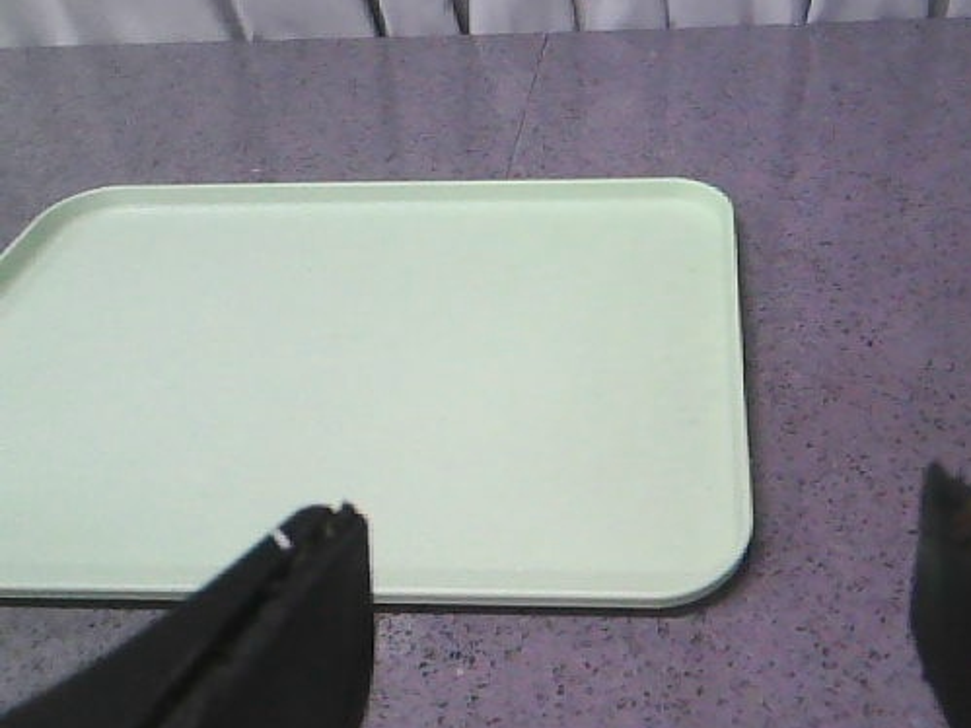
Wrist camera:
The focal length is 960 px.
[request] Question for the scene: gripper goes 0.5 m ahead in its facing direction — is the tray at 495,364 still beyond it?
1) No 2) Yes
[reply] 1
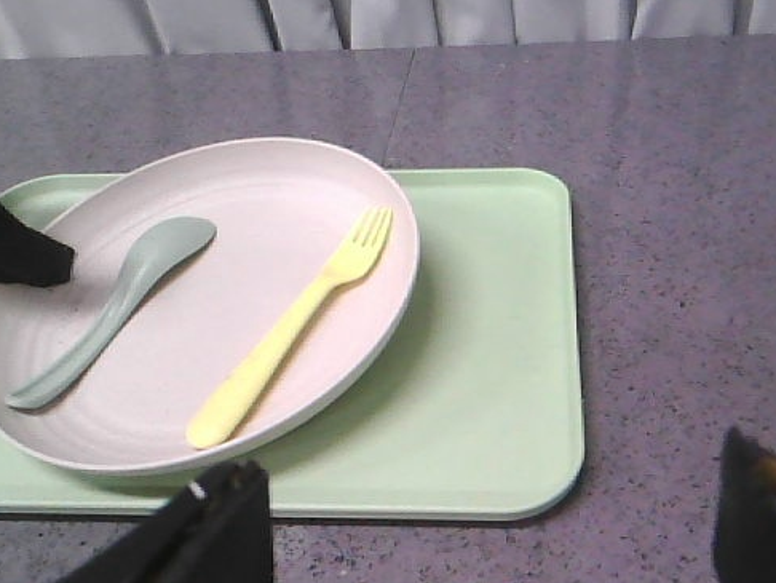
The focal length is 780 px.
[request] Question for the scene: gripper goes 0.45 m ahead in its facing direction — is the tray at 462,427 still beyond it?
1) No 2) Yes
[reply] 1
